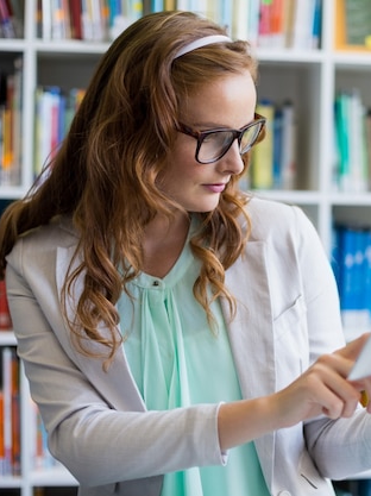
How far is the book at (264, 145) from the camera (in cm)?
252.7
